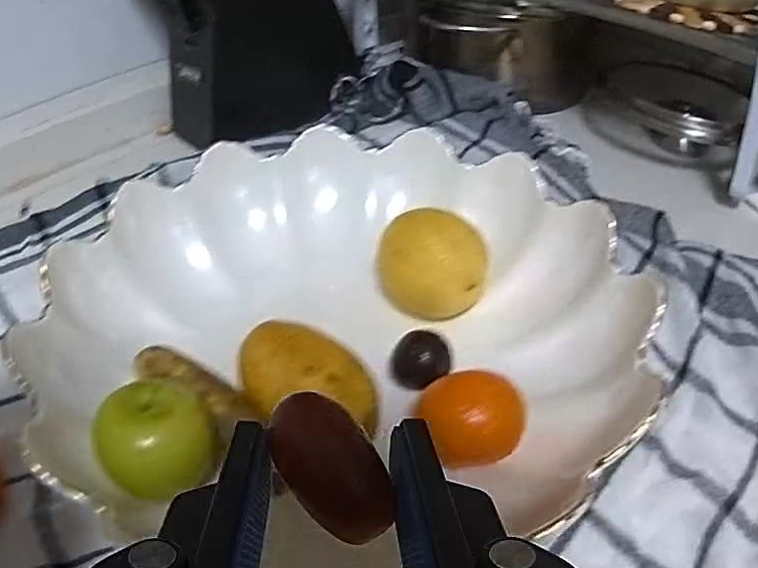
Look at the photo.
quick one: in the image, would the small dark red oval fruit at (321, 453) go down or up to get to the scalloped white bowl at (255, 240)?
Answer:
up
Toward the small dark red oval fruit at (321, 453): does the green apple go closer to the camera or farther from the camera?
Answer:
closer
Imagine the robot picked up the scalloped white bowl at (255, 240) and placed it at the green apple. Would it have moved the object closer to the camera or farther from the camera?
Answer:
closer
